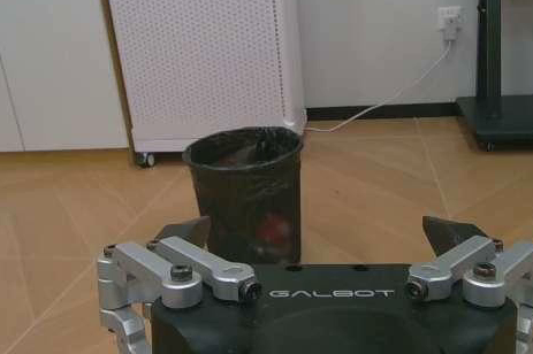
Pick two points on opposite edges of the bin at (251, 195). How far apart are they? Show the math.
Actual size ≈ 19.6 cm
Opposite edges: (196, 195), (299, 195)
Size in the image = 299 - 196 = 103 px
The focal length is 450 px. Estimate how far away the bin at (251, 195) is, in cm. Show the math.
Distance from the camera = focal length * actual size / size in the image = 450 * 19.6 / 103 = 85.6 cm
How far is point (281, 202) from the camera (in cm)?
84.6
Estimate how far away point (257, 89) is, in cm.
141.8
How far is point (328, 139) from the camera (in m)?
1.689
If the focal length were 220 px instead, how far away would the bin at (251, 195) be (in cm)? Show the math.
Distance from the camera = focal length * actual size / size in the image = 220 * 19.6 / 103 = 41.9 cm
